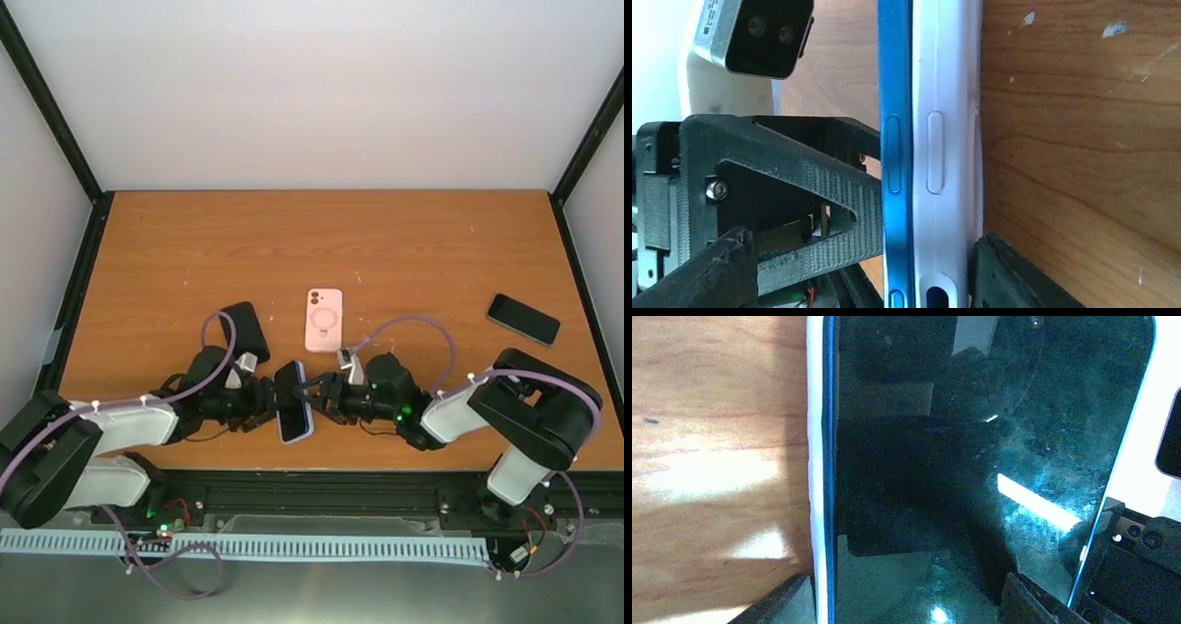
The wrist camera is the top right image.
The white case near (950, 73) is located 0.05 m from the end effector's fingertips.
